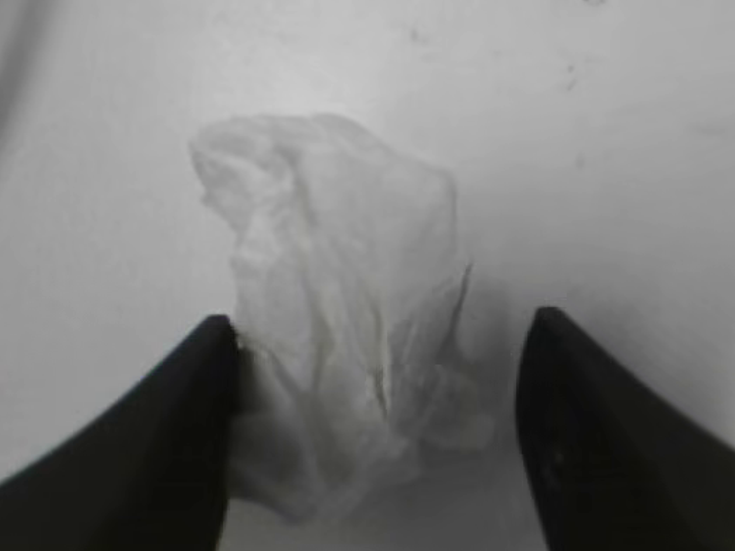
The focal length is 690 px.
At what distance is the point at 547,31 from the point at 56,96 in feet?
0.311

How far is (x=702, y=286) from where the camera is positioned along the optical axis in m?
0.130

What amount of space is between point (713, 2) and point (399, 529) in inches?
4.56

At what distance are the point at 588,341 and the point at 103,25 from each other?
4.17 inches

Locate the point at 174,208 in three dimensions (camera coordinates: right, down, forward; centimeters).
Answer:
(-3.8, -1.3, 13.6)

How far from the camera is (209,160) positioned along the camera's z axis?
0.422 feet

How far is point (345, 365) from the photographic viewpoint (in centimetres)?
11.8

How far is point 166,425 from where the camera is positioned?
86 mm

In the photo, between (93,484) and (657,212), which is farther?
(657,212)

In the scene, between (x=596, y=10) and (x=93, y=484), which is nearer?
(x=93, y=484)

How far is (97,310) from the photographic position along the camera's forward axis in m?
0.141

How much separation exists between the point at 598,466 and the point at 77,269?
10.4cm

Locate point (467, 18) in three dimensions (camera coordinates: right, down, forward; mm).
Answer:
(19, -48, 125)

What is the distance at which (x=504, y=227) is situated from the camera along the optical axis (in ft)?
0.423

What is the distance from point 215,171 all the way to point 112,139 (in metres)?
0.022

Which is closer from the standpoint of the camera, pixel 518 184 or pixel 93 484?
pixel 93 484

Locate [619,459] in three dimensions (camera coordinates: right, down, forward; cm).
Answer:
(2.9, 2.1, 8.0)

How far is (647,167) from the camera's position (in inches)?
4.96

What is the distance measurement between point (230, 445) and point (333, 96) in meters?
0.065

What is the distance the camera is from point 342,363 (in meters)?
0.118

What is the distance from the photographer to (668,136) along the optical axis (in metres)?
0.125
